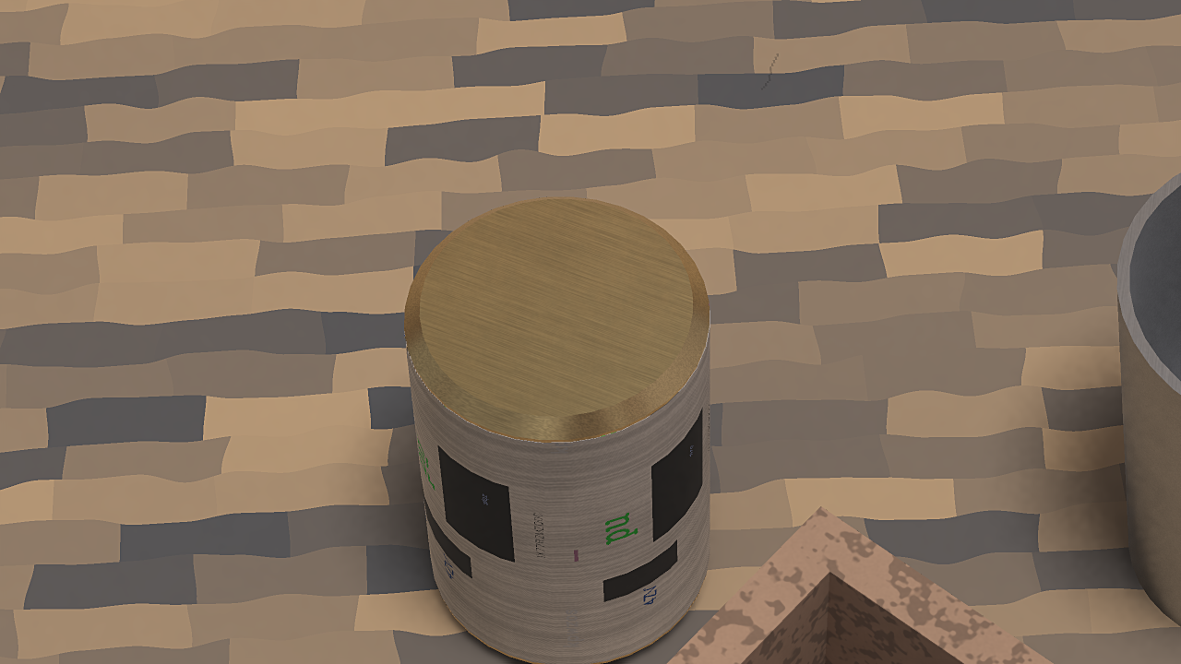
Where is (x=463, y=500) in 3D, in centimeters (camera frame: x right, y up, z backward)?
(-3.1, -4.1, -84.6)

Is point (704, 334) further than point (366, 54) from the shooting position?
No

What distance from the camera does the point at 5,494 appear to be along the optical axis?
3.065ft

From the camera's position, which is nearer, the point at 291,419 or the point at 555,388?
the point at 555,388

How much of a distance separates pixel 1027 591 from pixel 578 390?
0.160 meters

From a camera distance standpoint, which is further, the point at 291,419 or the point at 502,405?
the point at 291,419

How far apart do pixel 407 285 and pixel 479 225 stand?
13.2 centimetres

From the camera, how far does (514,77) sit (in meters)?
1.019

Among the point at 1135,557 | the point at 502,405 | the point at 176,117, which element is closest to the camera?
the point at 502,405

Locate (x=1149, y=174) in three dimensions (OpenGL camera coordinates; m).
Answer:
(0.161, 0.045, -0.990)

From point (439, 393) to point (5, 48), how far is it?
0.274 m

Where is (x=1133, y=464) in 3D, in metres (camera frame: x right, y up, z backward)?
(0.136, -0.033, -0.864)

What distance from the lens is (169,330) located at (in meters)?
0.966

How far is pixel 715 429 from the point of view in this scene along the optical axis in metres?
0.941

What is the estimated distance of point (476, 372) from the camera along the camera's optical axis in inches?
32.20

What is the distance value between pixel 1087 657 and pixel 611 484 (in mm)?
148

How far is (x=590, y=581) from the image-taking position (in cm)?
86.0

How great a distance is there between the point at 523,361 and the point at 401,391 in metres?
0.137

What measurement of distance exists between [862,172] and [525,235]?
0.180 meters

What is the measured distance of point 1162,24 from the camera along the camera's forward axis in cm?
102.5

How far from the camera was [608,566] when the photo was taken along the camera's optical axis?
0.857m

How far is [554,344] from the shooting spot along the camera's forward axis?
822 mm

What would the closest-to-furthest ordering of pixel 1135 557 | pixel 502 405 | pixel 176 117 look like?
pixel 502 405, pixel 1135 557, pixel 176 117
